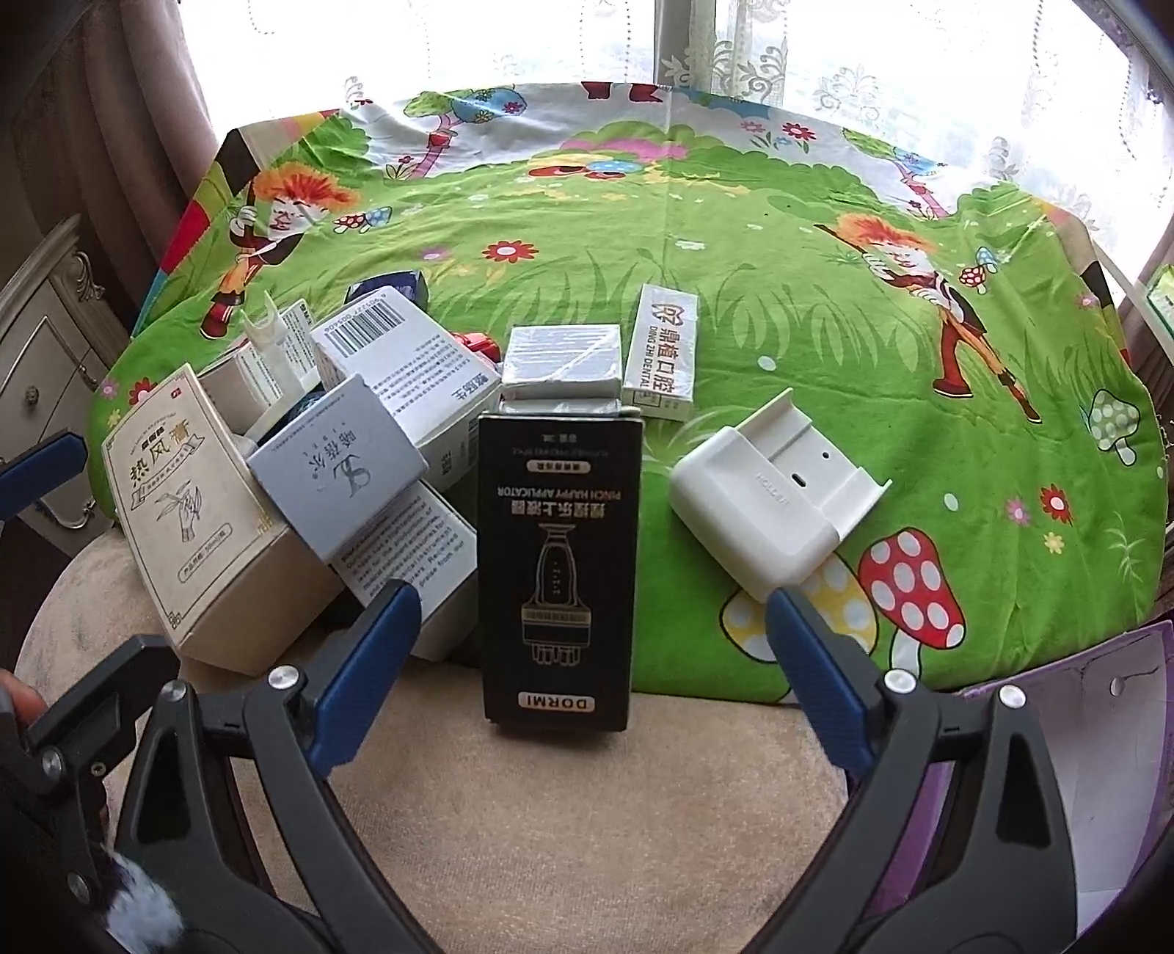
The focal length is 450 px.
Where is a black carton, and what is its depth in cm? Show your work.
Pixel: (556, 481)
Edge pixels: (478, 570), (635, 574)
Size in pixels = sqrt((635 - 478)**2 + (574 - 570)**2) = 157 px
Real size ~ 3.7 cm
Distance = focal length * real size / size in pixels = 450 * 3.7 / 157 = 10.6 cm
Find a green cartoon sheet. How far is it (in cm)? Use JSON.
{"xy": [927, 316], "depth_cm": 24.8}
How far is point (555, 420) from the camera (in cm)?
10.2
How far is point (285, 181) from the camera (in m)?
0.33
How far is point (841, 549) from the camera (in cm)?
15.9
